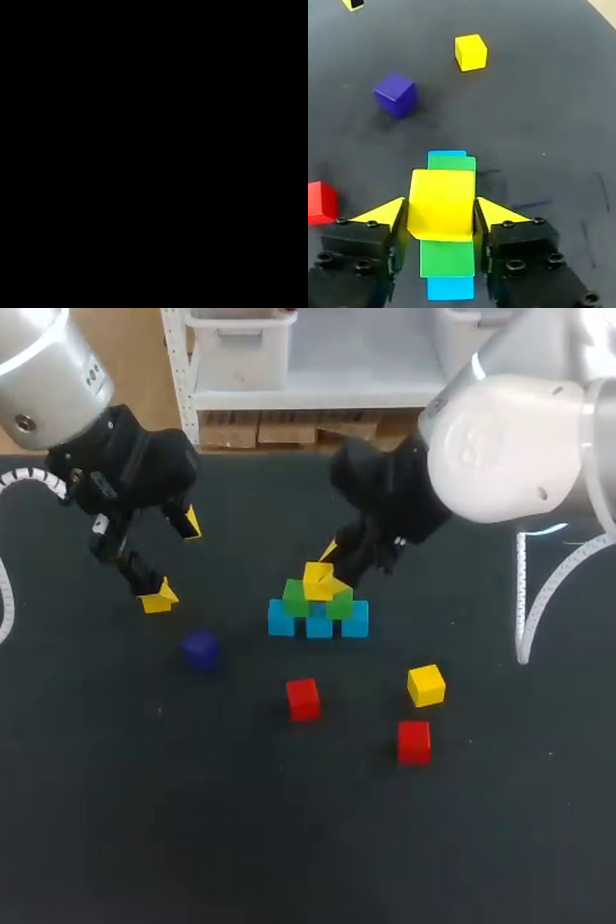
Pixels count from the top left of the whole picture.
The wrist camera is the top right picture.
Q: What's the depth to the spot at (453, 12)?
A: 13.3 inches
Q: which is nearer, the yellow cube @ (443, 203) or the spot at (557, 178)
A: the yellow cube @ (443, 203)
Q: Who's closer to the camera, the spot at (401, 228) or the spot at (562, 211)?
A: the spot at (401, 228)
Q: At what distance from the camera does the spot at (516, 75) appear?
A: 10.7 inches
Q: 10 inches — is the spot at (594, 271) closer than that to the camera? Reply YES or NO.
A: YES
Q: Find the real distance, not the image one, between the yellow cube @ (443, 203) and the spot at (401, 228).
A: 0.9 inches
